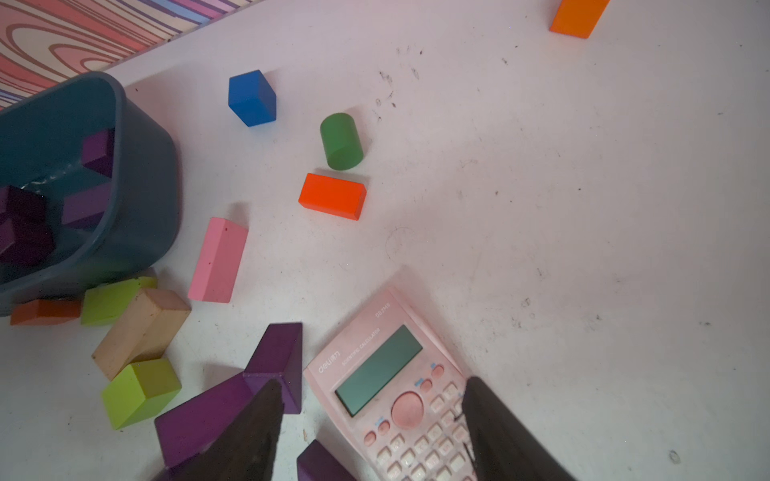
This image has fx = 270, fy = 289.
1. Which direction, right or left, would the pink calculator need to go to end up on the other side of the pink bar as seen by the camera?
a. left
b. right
a.
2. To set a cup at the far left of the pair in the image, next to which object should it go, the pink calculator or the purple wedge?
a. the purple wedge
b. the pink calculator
a.
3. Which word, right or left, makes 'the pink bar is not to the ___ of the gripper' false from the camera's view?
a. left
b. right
a.
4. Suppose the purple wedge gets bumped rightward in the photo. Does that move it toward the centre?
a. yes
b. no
a.
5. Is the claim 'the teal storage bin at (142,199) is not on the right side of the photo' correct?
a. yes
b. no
a.
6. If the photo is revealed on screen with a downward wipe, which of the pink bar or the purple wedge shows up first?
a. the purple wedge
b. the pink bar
b.
